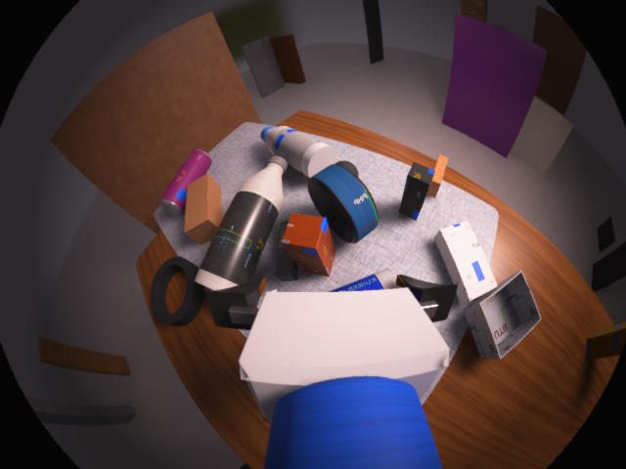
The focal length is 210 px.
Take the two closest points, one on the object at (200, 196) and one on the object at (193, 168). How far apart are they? Roughly 0.5 inches.
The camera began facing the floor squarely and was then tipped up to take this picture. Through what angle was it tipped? Roughly 31°.
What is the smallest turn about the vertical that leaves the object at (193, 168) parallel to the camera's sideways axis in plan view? Roughly 77°.
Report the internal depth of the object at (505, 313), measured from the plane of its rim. Roughly 1.4 inches.
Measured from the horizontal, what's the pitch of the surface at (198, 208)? Roughly 0°.
